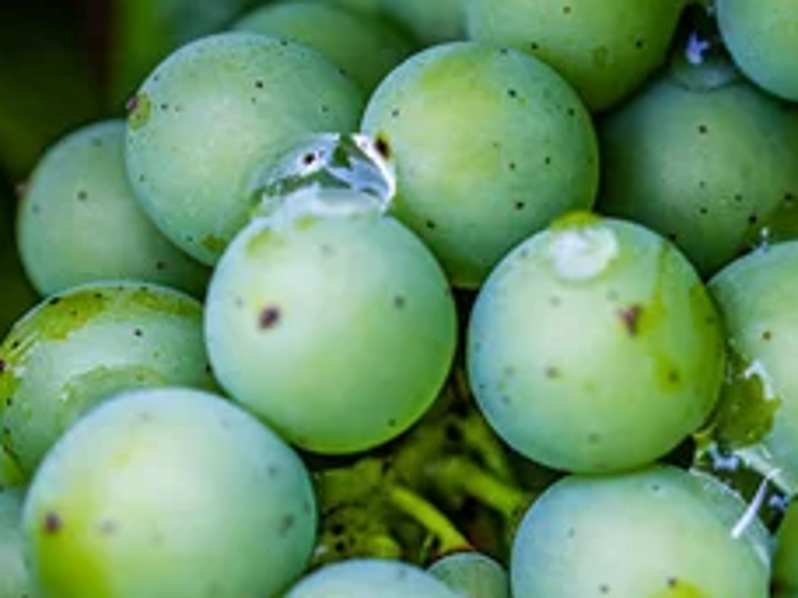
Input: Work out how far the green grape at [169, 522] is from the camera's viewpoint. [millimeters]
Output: 144
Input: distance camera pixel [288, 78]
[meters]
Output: 0.162
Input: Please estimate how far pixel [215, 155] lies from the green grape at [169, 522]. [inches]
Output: 1.0
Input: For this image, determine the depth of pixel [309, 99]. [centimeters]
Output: 16.1
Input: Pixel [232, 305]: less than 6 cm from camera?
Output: no
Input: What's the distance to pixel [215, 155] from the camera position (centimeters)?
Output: 15.9
